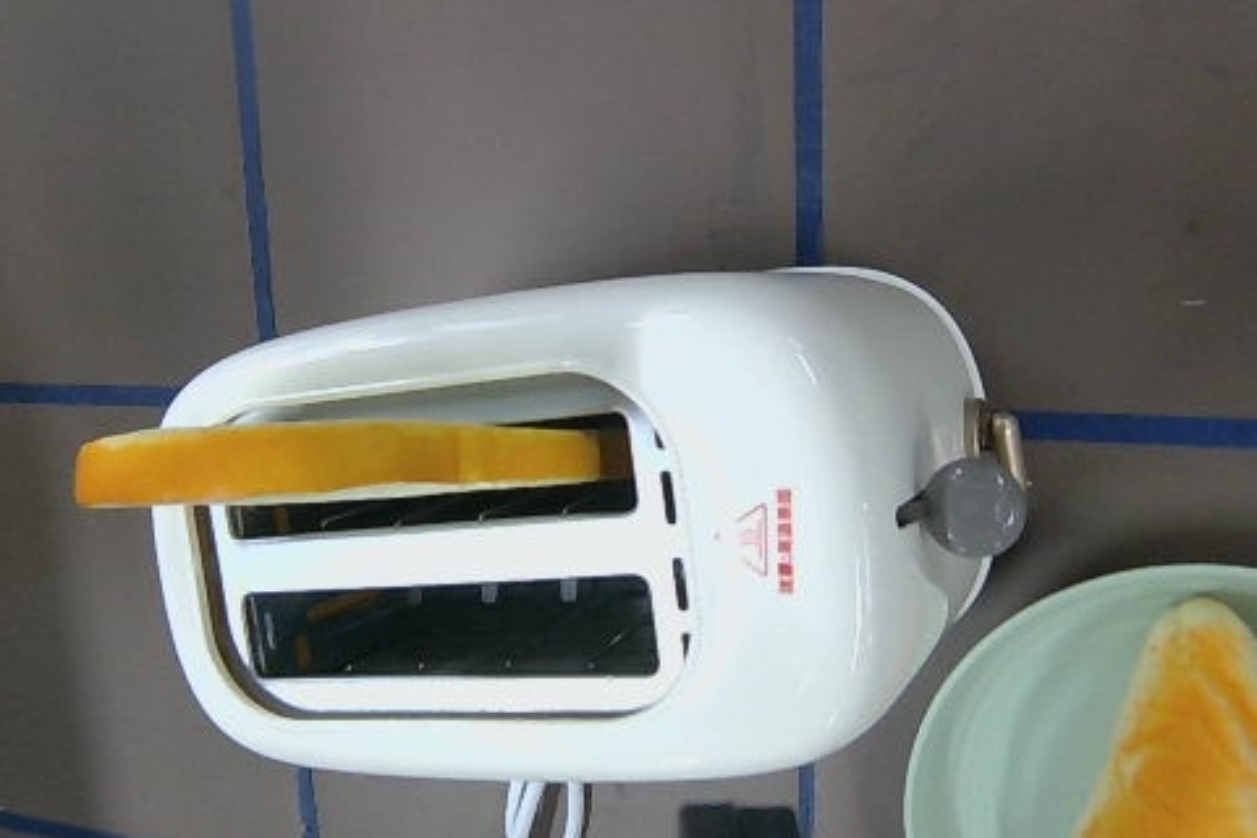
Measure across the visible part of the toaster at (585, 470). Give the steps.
Actual size ≈ 12.5 cm
Endpoints: (574, 287), (606, 778)
Apparent size = √((606 − 574)² + (778 − 287)²) = 492 px
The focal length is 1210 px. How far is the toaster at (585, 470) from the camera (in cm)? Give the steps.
Distance from the camera = focal length × actual size ÷ apparent size = 1210 × 12.5 ÷ 492 = 30.7 cm
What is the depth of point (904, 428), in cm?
29.7
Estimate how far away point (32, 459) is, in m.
0.603
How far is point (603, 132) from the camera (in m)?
0.454
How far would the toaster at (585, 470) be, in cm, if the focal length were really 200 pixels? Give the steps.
Distance from the camera = focal length × actual size ÷ apparent size = 200 × 12.5 ÷ 492 = 5.1 cm
